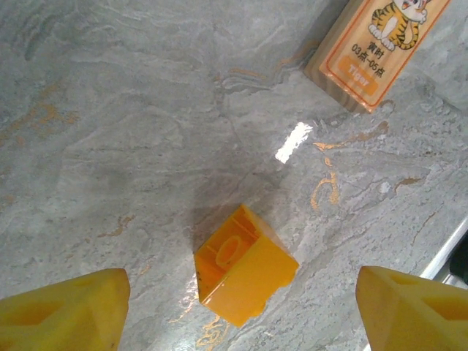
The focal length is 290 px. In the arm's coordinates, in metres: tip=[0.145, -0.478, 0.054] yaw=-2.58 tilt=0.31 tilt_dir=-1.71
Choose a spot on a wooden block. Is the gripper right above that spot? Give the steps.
Wooden block: pixel (373, 47)
Going straight down, the gripper lands at: (239, 278)
Error right in the image ≈ 0.051 m
Error up in the image ≈ 0.078 m
Image right, in the arm's axes = (cos(yaw), sin(yaw)) = (cos(-2.58), sin(-2.58)) = (-0.846, -0.533)
Image up, in the arm's axes = (-sin(yaw), cos(yaw)) = (0.533, -0.846)
Move = error right × image right + error up × image up = 0.051 × (-0.846, -0.533) + 0.078 × (0.533, -0.846) = (-0.002, -0.093) m
Target = tip + move = (0.145, -0.478) + (-0.002, -0.093) = (0.143, -0.571) m
Length of the move = √((-0.002)² + (-0.093)²) = 0.093 m
Lined up (within 0.02 m)? 0.093 ≥ 0.02, so no
